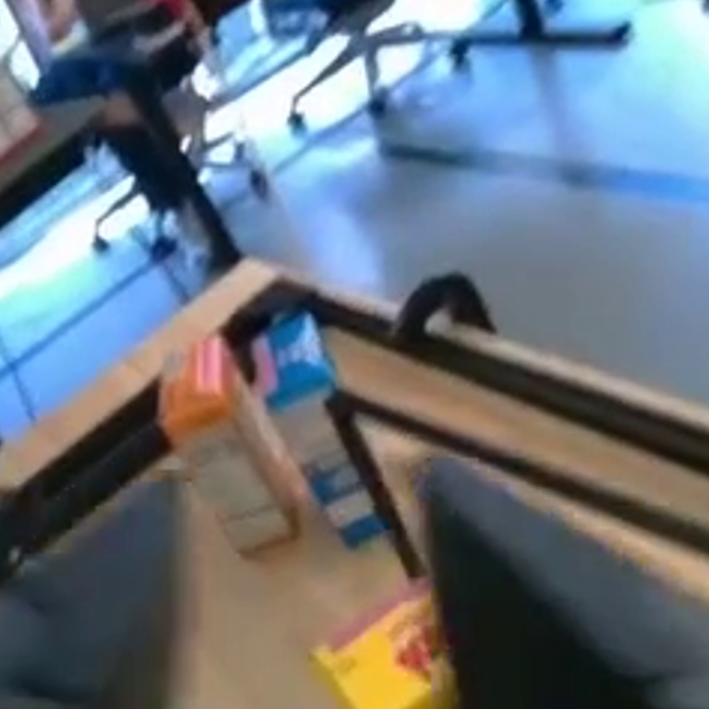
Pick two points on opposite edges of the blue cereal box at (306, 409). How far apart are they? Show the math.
Physical size ≈ 14.8 cm
Edges: (277, 320), (353, 547)
Apparent size = √((353 - 277)² + (547 - 320)²) = 239 px
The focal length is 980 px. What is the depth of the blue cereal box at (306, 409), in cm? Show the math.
Depth = focal length · physical size / apparent size = 980 · 14.8 / 239 = 60.7 cm
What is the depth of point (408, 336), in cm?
73.2
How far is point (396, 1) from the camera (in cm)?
387.3
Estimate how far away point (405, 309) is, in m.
0.733
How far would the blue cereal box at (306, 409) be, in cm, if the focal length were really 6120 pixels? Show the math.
Depth = focal length · physical size / apparent size = 6120 · 14.8 / 239 = 379.0 cm
